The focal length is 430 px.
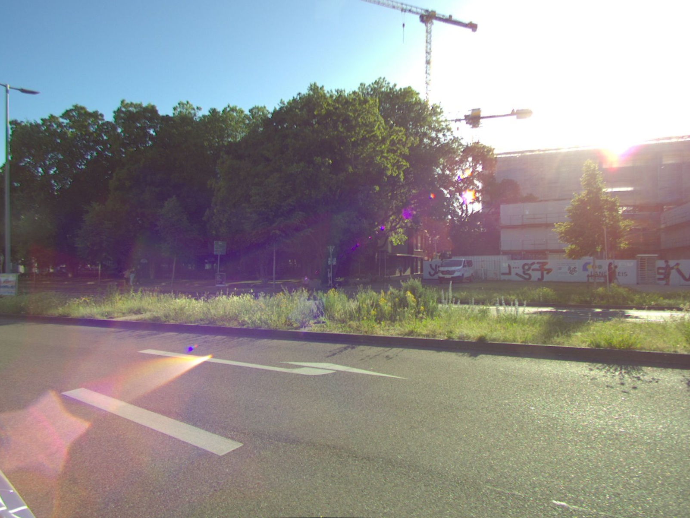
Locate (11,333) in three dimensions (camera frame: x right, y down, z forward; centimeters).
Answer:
(-787, 171, 978)

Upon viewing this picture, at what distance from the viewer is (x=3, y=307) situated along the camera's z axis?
1364cm

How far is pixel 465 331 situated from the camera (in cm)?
780

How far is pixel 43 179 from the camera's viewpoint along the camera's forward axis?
43.0m

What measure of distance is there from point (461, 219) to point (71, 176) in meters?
44.7

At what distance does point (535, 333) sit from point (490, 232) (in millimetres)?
54022

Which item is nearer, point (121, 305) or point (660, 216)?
point (121, 305)

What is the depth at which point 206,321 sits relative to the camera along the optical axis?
33.1ft

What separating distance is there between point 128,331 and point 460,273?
27.7 m

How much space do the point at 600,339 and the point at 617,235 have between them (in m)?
16.5

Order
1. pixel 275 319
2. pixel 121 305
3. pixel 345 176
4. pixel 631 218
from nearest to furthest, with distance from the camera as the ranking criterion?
pixel 275 319 < pixel 121 305 < pixel 631 218 < pixel 345 176

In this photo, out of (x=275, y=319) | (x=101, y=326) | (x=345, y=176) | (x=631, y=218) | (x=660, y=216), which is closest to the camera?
(x=275, y=319)

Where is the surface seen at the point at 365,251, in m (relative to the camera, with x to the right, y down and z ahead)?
(1.73, -0.63, 36.66)

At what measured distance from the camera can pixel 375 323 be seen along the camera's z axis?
29.2 ft

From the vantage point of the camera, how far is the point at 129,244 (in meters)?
39.2

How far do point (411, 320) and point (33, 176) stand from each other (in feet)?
174

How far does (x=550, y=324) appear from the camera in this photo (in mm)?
8912

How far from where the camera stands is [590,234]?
20.5 m

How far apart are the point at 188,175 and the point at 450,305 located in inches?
1498

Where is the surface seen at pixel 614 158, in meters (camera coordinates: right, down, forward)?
(42.90, -15.59, 70.74)

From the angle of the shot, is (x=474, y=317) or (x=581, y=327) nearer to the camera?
(x=581, y=327)

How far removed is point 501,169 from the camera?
7652 cm

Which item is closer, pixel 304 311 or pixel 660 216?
pixel 304 311
